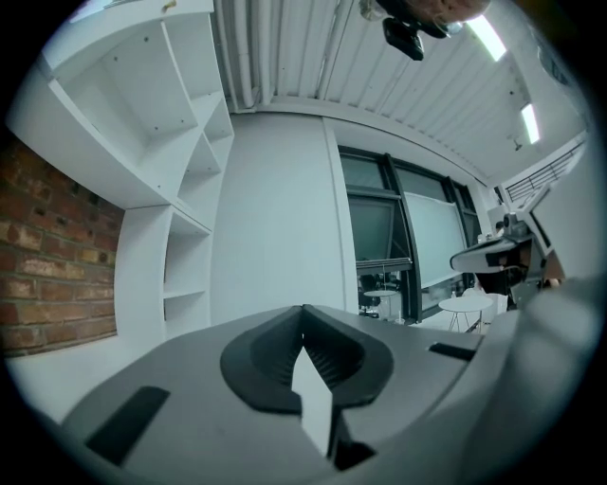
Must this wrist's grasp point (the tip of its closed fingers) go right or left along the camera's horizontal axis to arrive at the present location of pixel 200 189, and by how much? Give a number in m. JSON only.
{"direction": "left", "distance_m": 0.497}

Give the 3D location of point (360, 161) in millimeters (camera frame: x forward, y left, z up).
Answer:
(1677, -770, 1037)

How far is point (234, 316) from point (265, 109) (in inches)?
71.02

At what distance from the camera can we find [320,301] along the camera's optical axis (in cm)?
85.6

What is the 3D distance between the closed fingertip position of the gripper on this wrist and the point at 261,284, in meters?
0.787

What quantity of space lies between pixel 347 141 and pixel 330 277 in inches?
63.19

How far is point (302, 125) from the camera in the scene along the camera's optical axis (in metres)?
1.202

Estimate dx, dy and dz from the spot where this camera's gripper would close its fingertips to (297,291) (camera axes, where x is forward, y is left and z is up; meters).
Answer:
(0.738, 0.040, -0.265)

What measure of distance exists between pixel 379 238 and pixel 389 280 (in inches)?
19.66

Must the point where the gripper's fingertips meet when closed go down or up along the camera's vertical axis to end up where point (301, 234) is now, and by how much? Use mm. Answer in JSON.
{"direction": "up", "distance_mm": 88}

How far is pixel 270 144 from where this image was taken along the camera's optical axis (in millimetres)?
1078

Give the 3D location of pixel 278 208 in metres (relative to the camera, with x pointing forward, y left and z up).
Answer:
(0.951, 0.164, 0.210)

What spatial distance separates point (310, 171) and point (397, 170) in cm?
154.8

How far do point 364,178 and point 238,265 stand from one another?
5.541 ft

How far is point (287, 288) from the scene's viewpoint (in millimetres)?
842

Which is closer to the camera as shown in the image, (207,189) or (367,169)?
(207,189)

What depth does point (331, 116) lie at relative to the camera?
1.231 m

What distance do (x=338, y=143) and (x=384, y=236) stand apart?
1.262 metres

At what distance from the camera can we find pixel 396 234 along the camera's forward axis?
151.0cm

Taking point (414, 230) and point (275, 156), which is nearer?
point (275, 156)

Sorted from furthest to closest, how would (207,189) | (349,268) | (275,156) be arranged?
1. (275,156)
2. (349,268)
3. (207,189)

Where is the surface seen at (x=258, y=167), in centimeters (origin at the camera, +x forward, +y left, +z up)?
(100.4, 33.8, 55.8)

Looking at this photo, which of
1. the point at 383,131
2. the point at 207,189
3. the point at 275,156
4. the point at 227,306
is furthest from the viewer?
the point at 383,131

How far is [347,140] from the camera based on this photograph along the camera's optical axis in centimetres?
149.1

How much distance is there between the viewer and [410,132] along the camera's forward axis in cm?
139.4

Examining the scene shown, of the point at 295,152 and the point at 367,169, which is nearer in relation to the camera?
the point at 295,152

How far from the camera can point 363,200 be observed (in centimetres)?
145.9
